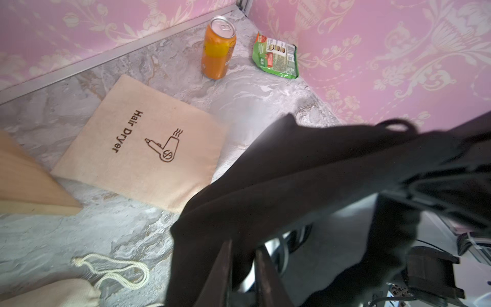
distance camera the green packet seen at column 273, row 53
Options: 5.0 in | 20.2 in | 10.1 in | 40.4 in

20.2 in

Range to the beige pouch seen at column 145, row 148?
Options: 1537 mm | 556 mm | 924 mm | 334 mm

334 mm

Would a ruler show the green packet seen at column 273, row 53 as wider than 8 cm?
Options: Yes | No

Yes

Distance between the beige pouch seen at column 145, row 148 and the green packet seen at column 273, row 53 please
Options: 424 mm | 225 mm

424 mm

